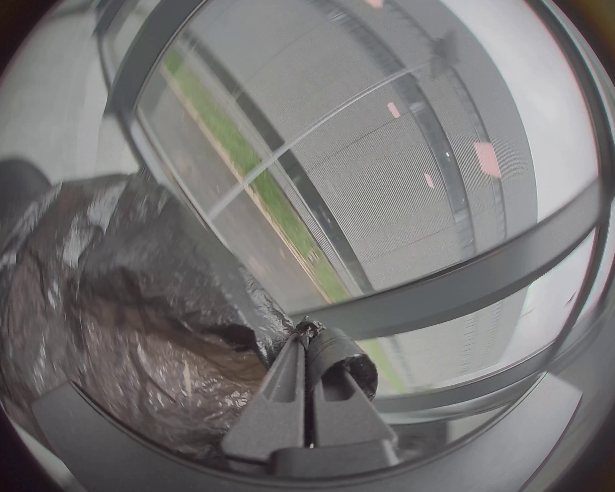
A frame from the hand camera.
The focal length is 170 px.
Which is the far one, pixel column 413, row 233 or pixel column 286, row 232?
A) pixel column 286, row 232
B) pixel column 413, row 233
A
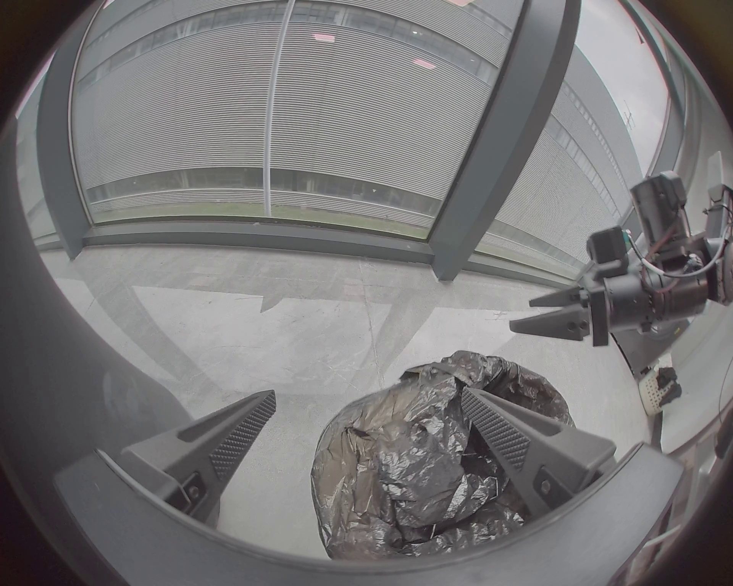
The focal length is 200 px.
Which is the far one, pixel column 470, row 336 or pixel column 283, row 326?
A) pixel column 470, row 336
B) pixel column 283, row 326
A
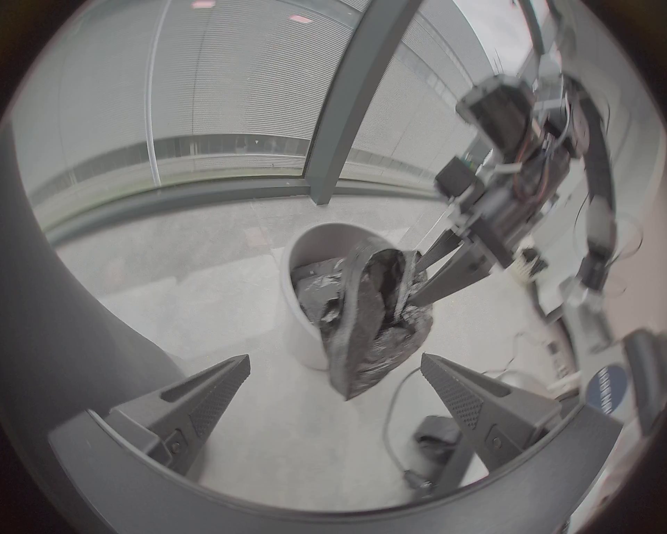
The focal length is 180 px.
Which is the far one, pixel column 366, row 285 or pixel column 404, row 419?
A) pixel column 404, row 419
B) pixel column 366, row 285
A
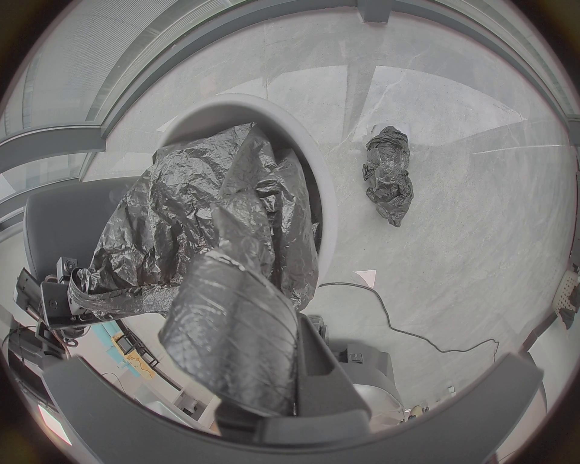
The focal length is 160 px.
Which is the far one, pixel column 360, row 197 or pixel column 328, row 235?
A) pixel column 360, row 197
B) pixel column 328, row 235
A
